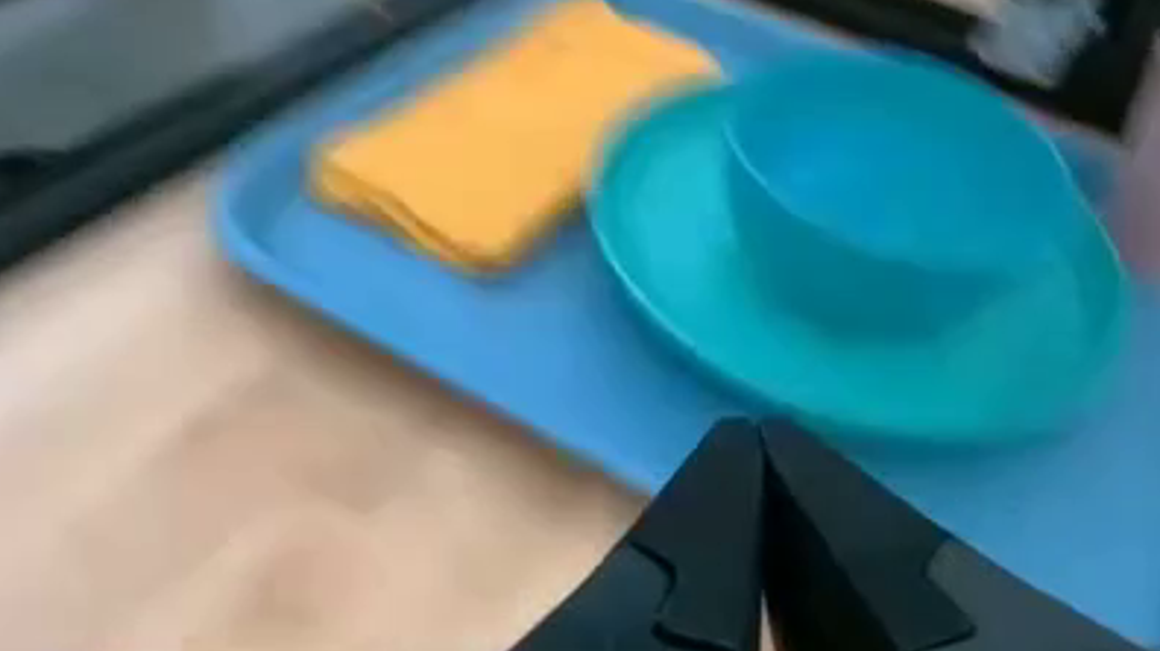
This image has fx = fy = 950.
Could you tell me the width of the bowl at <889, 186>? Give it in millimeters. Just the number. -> 143
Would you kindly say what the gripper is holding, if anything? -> The gripper does not appear to be holding anything.
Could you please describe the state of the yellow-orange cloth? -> Folded and lying flat
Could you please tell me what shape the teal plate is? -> The teal plate is round.
